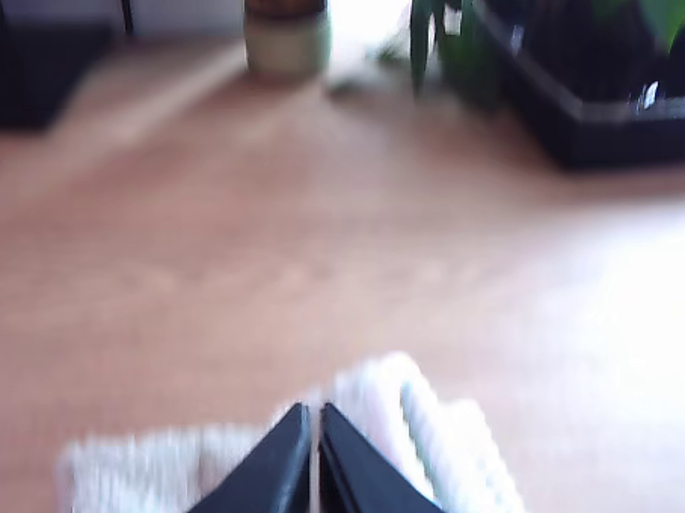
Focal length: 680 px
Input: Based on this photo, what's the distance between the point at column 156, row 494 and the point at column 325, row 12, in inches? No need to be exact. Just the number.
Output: 14
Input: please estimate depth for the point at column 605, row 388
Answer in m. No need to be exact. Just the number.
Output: 0.27
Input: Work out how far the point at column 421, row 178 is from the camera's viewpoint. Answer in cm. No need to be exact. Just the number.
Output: 39
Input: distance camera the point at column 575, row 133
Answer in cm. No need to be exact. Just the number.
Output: 37
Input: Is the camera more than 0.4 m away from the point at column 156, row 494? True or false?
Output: False
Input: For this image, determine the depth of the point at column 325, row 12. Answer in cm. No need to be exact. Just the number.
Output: 48
